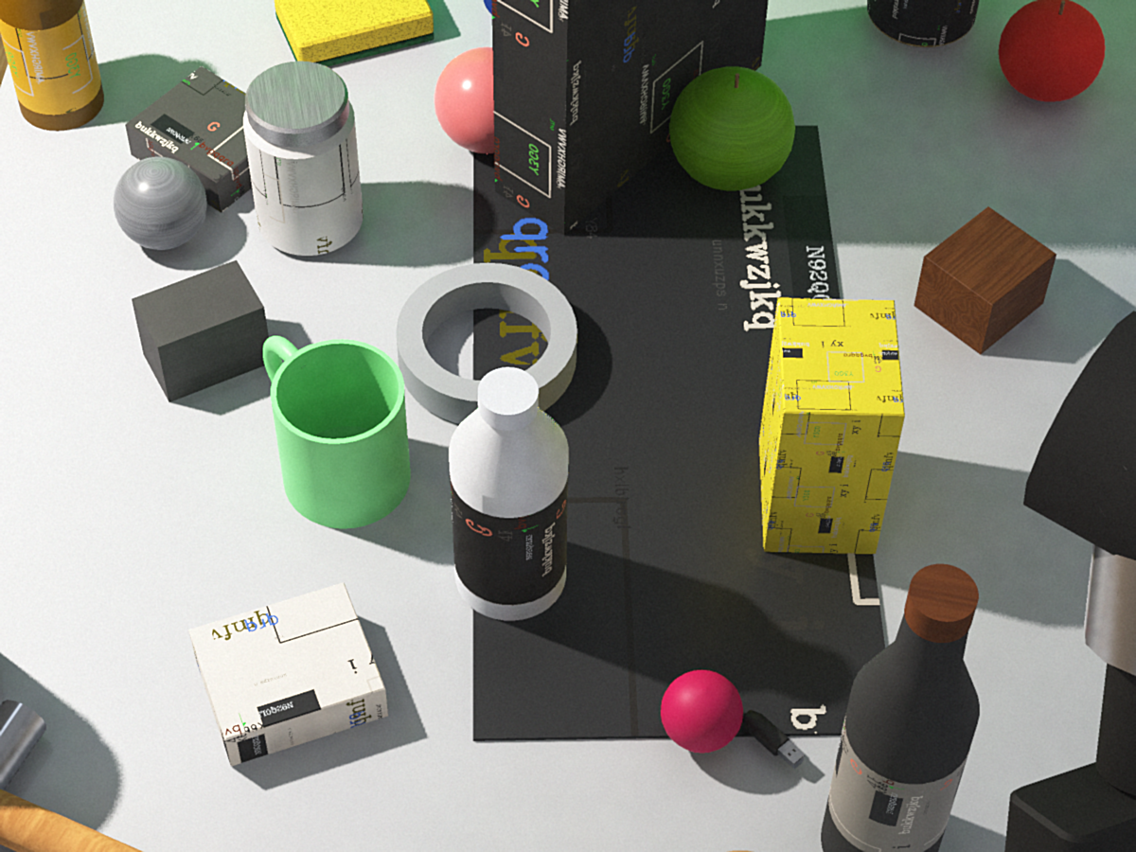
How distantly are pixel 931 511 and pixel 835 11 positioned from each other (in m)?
0.418

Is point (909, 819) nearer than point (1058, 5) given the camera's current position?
Yes

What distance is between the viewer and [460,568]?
48.16 inches

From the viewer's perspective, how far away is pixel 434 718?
1201 mm

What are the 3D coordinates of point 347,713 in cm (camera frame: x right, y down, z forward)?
(-11.5, 15.0, 118.4)

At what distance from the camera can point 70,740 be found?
3.906 feet

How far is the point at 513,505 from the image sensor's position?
115.1 centimetres

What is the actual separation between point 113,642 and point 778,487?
370 millimetres

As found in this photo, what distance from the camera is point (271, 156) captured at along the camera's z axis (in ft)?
4.360

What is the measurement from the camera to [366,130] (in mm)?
1468

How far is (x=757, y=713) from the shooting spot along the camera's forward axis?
1.192 m

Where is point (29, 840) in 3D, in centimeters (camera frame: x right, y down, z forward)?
(-26.9, 20.7, 113.0)

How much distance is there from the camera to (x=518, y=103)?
135.2 cm

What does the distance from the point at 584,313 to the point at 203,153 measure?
0.262 metres

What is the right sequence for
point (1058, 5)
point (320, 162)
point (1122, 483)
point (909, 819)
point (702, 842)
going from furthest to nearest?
point (1058, 5), point (320, 162), point (702, 842), point (909, 819), point (1122, 483)

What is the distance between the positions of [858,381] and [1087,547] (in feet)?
0.636

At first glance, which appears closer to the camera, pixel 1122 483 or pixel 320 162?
pixel 1122 483
